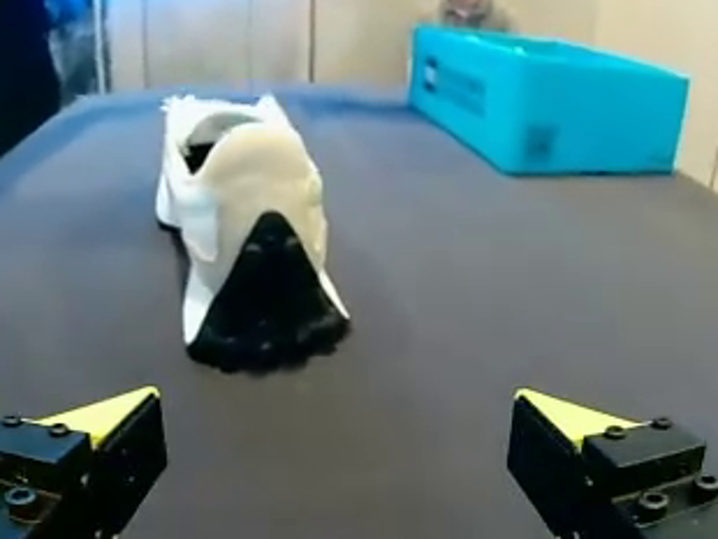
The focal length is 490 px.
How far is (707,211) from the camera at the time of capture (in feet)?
1.58

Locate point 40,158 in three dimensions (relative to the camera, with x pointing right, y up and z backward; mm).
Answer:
(-416, 137, -527)

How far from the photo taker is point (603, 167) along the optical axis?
562 millimetres

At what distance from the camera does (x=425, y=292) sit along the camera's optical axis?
1.067 feet

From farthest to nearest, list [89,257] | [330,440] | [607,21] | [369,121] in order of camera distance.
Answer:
[607,21]
[369,121]
[89,257]
[330,440]

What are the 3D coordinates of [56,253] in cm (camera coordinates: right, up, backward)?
(-24.0, 0.8, -33.5)

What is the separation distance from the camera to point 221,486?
18.7cm

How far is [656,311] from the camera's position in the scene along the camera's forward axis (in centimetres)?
30.9

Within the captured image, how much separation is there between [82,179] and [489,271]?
1.407ft

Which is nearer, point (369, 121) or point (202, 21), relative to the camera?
point (369, 121)

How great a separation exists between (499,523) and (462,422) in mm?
60

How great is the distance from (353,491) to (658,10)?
2517 mm

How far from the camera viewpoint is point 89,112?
29.29 inches

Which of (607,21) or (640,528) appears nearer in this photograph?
(640,528)

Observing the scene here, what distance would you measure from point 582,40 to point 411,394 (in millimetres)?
2520

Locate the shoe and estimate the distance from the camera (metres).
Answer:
[242, 220], 0.221 metres

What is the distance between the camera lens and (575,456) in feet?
0.27

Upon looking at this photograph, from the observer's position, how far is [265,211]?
222mm
